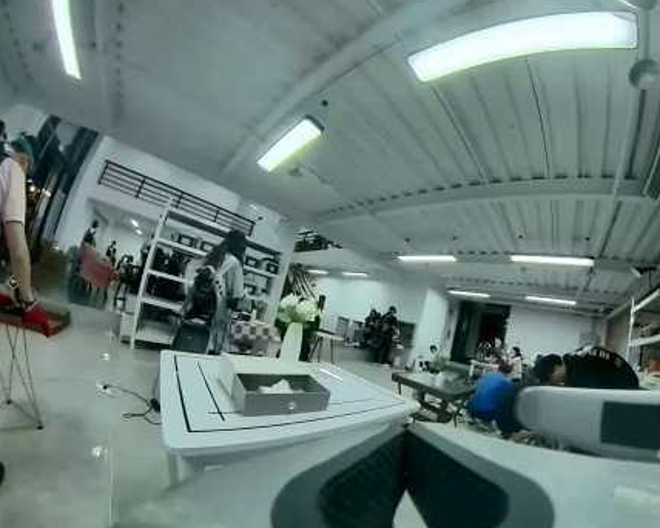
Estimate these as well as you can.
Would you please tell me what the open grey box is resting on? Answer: The open grey box is on the white table.
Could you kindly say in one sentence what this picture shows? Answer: It shows a busy workshop-like or showroom-like room with people and furniture, seen from a camera mounted near a gripper.
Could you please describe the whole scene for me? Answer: This is a wide, distorted view of a large indoor space with a corrugated ceiling and bright strip lights. Furniture and white shelving stand around the room, and several people are standing or bending over in different areas. Dark gripper fingers are visible at the bottom edge.
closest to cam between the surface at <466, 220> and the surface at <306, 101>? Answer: surface at <306, 101>
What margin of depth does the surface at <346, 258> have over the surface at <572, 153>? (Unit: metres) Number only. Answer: 3.75
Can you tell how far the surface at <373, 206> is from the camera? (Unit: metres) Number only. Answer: 3.51
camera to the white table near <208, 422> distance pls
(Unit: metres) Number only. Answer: 0.40
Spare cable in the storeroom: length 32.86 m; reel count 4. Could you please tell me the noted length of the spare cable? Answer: 32.86 m
